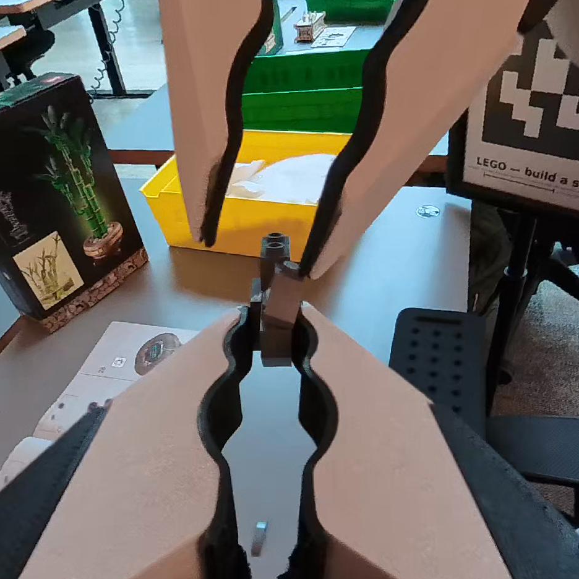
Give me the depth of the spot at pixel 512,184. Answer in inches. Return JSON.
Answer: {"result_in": 29.0}
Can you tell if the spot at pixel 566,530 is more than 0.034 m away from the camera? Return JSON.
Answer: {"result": true}
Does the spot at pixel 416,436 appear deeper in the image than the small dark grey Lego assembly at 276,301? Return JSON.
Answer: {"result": false}
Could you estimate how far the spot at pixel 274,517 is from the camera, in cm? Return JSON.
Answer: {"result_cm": 43.2}
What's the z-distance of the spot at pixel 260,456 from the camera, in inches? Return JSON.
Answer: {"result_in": 19.1}
